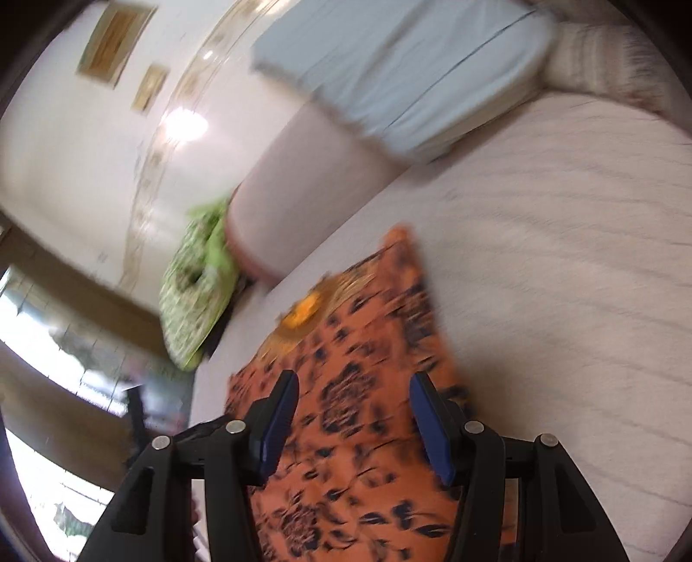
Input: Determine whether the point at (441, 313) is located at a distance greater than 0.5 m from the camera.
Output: No.
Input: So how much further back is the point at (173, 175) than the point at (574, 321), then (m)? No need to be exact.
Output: 0.54 m.
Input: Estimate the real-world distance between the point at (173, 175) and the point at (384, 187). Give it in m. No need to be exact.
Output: 0.75 m.
